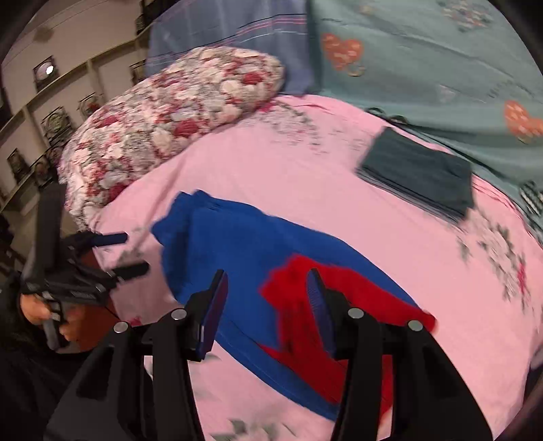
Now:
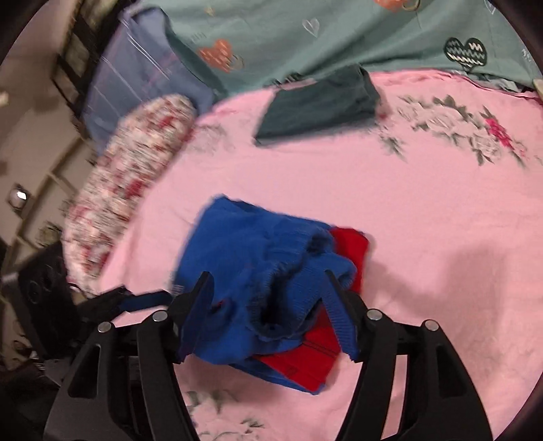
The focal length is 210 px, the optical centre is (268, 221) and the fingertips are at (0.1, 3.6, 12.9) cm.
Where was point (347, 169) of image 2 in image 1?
[431, 252]
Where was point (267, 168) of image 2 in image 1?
[364, 205]
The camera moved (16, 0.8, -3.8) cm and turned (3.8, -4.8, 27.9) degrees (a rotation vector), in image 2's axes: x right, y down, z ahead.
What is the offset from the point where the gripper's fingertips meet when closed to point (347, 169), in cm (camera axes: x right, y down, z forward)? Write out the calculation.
Same point in image 1: (431, 252)
Lens distortion: too large to triangulate
Depth by eye: about 26.1 cm
Right of the camera: about 10.6 cm
Down from the camera: about -7.1 cm
From the fingertips = (right, down, depth) - fingertips = (10.6, -7.1, 26.1) - (0.1, 3.6, 12.9) = (10.5, -10.7, 13.2) cm
Would closing now pinch that exact spot? no
